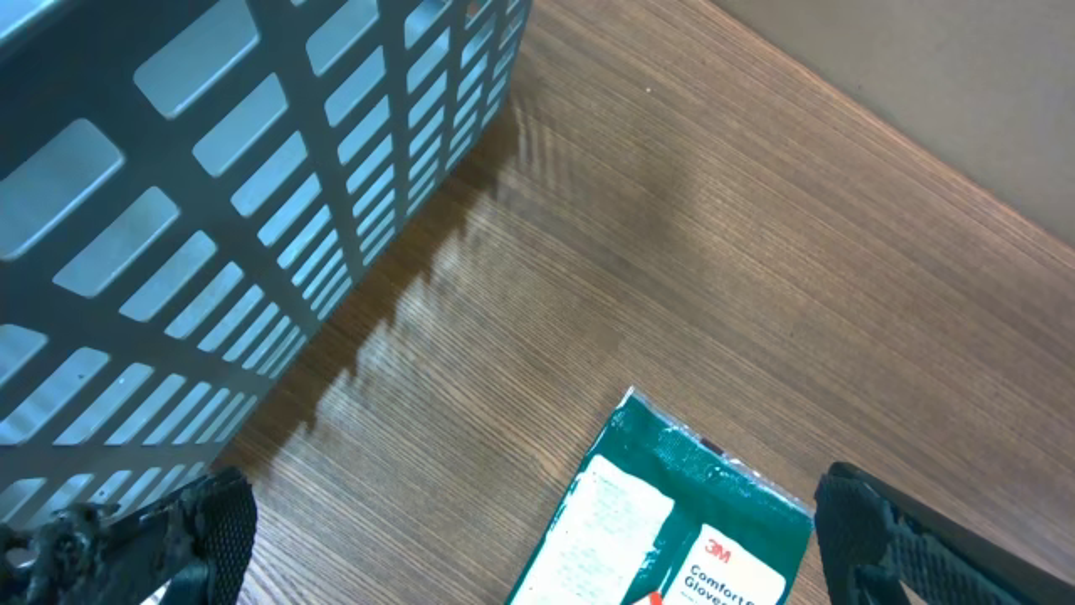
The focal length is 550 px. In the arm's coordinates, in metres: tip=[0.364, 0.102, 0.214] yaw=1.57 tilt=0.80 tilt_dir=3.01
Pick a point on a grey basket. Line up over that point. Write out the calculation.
Grey basket: pixel (237, 133)
Going straight down, the gripper lands at: (485, 492)
Gap right in the image ≈ -0.070 m
Gap up in the image ≈ 0.079 m
Image right, in the arm's axes = (cos(yaw), sin(yaw)) = (cos(1.57), sin(1.57)) = (0.001, 1.000)
Image up, in the arm's axes = (-sin(yaw), cos(yaw)) = (-1.000, 0.001)
Move = gap right × image right + gap up × image up = -0.070 × (0.001, 1.000) + 0.079 × (-1.000, 0.001) = (-0.079, -0.070) m
Goal = tip + move = (0.364, 0.102) + (-0.079, -0.070) = (0.285, 0.032) m
Distance to move = √((-0.079)² + (-0.070)²) = 0.106 m
Lined up already (within 0.02 m)? 0.106 ≥ 0.02, so no
